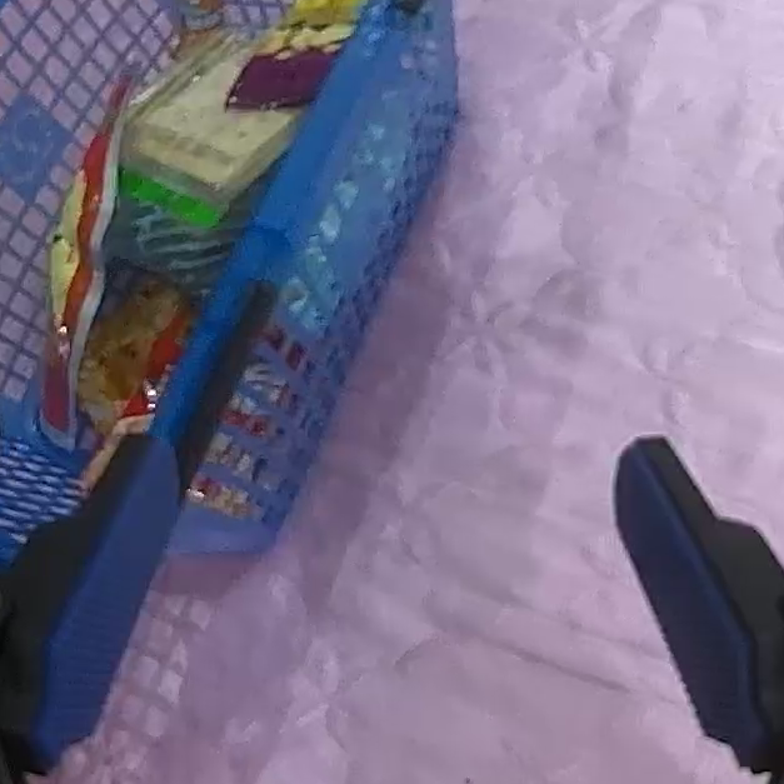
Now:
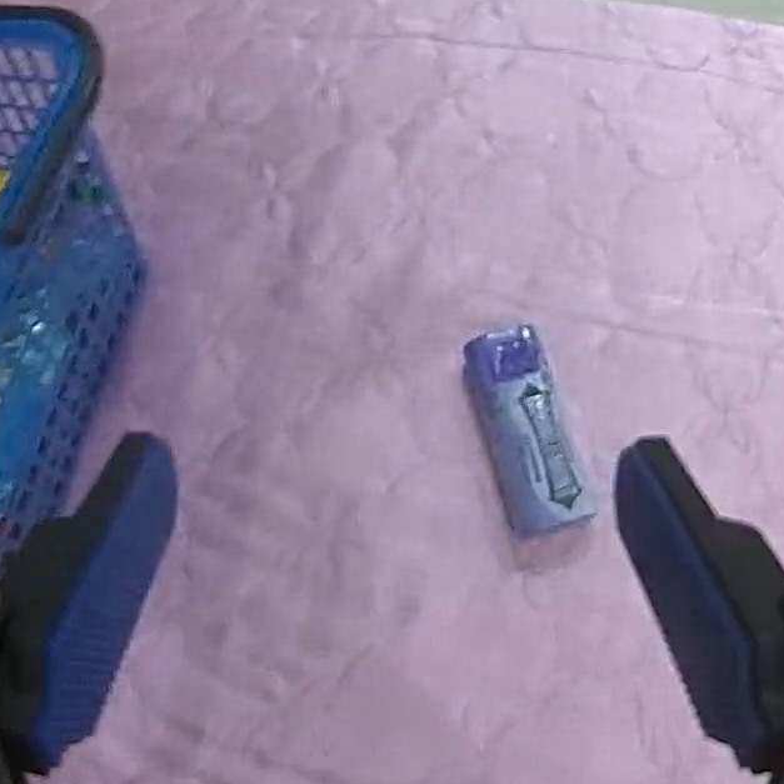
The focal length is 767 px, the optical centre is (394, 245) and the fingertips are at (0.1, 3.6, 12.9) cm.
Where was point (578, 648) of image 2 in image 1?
out of view
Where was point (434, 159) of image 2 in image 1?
[744, 27]
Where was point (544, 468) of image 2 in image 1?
out of view
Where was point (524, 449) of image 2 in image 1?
out of view
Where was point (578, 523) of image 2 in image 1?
out of view
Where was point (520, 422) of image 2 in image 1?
out of view
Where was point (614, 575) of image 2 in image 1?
out of view
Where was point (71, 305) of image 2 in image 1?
[417, 114]
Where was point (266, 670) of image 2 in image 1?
[587, 524]
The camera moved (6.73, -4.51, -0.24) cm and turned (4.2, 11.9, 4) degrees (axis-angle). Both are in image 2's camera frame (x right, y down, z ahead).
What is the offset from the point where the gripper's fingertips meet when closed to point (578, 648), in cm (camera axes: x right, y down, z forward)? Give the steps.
Same point in image 1: out of view, so can't triangulate
Depth by eye ≈ 23.8 cm
Right of the camera ≈ 6.5 cm
Down from the camera ≈ 14.2 cm
From the fingertips = (right, down, depth) − fingertips = (6.5, 14.2, 23.8) − (0.1, 3.6, 12.9) = (6.4, 10.6, 10.9) cm
Between the fingers? no
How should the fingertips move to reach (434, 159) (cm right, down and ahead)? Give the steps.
Same point in image 1: (744, 27)
Lens distortion: too large to triangulate
Depth by eye ≈ 35.2 cm
Right of the camera = (x − centre x) × depth ÷ focal length = (434 − 394) × 35.2 ÷ 767 = 1.8 cm
Down from the camera = (y − centre y) × depth ÷ focal length = (159 − 245) × 35.2 ÷ 767 = -3.9 cm
From the fingertips = (right, down, depth) − fingertips = (1.8, -3.9, 35.2) − (0.1, 3.6, 12.9) = (1.7, -7.5, 22.3) cm
Between the fingers? no
